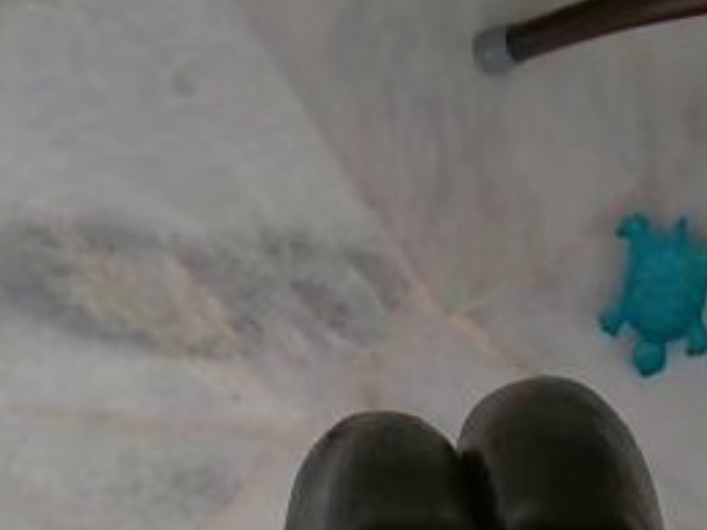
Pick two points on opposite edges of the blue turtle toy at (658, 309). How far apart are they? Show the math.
Real size ≈ 9.2 cm
Edge pixels: (639, 373), (685, 222)
Size in the image = √((685 − 639)² + (373 − 222)²) = 158 px
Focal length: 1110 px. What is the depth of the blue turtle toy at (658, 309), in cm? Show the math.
Depth = focal length × real size ÷ size in the image = 1110 × 9.2 ÷ 158 = 64.6 cm
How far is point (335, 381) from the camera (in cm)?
66.6
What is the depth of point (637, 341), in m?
0.64
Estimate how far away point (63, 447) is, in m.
0.68
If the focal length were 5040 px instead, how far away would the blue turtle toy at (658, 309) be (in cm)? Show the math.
Depth = focal length × real size ÷ size in the image = 5040 × 9.2 ÷ 158 = 293.5 cm
